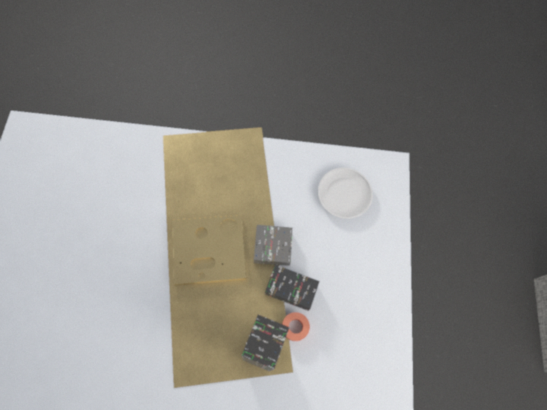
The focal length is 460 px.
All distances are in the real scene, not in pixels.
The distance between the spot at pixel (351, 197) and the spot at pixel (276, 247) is 239 mm.
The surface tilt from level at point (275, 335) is 0 deg.
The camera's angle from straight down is 21 deg.
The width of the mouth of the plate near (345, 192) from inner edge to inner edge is 129 mm.
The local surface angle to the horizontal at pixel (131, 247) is 0 deg.
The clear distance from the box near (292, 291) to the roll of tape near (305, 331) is 13 mm.
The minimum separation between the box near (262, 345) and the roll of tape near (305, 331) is 8 mm.
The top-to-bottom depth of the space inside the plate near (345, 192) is 12 mm.
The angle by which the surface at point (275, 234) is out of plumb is 90 deg.
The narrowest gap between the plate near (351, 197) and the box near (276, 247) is 99 mm.
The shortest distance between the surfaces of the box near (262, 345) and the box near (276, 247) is 146 mm.
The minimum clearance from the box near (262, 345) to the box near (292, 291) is 75 mm.
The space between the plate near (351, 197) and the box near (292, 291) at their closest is 171 mm.
